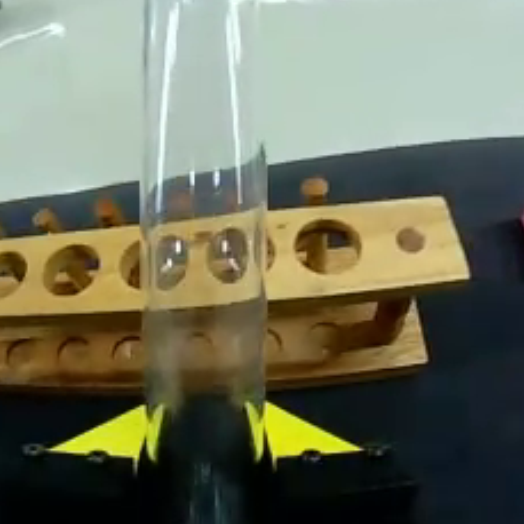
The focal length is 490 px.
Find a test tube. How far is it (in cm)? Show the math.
Position in the image: (207, 147)
Endpoints: (143, 328), (264, 328)
Span in the image = 264 - 143 = 121 px
Real span ≈ 2.7 cm
Distance from the camera = focal length · real span / span in the image = 490 · 2.7 / 121 = 10.9 cm
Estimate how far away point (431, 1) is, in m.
1.99
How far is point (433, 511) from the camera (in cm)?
16.4
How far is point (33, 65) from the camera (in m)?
2.04
